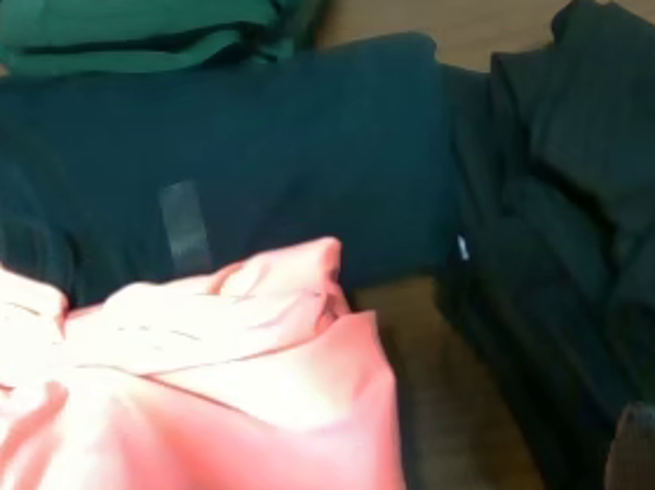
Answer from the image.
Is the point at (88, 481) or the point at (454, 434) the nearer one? The point at (88, 481).
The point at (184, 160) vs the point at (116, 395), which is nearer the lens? The point at (116, 395).
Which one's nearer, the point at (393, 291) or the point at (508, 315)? The point at (508, 315).
